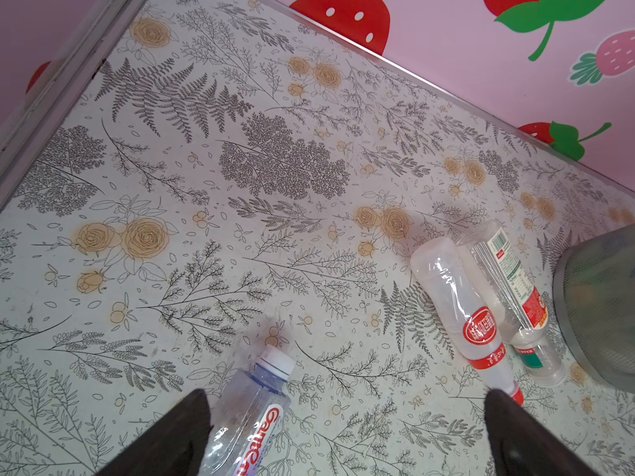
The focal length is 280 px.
[request] how far to the bottle at 253,403 from the fingertips
In millimetres, please.
[reply] About 172 millimetres
